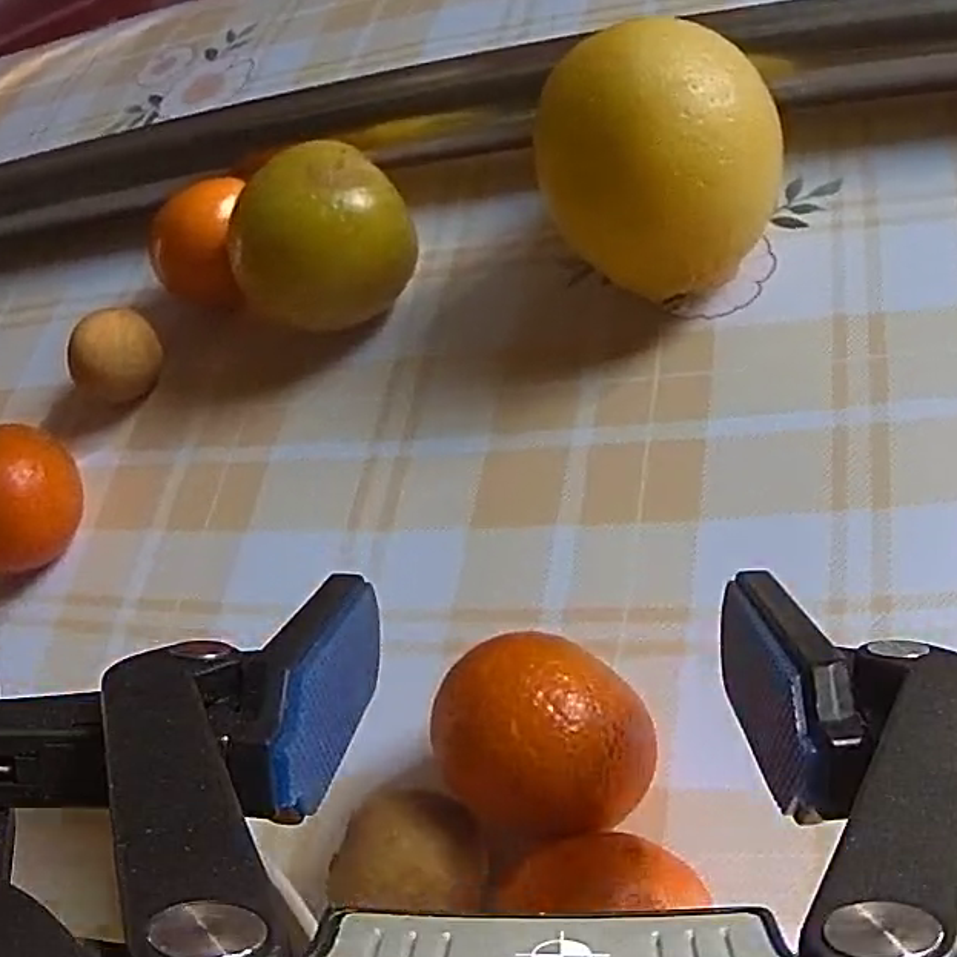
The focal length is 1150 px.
Straight-line distance, the long metal pole at (817, 68) to the small brown round fruit at (119, 352): 8 inches.
The yellow citrus at (656, 123) has a width of 2 inches.
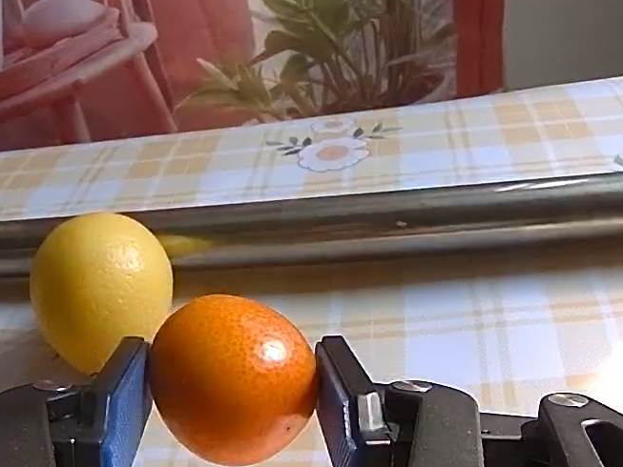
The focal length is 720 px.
Straight-line distance, the small orange at (231, 370) to the yellow lemon at (99, 284): 5 inches.
